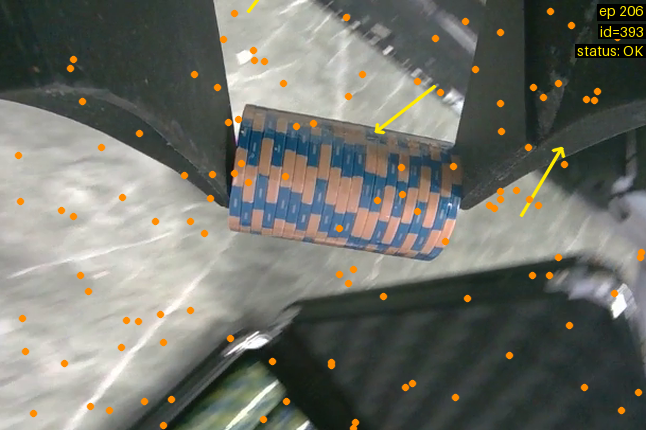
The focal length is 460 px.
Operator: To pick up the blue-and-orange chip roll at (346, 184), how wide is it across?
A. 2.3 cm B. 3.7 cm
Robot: B. 3.7 cm
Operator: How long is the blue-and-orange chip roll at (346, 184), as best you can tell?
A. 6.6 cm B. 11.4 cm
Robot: A. 6.6 cm
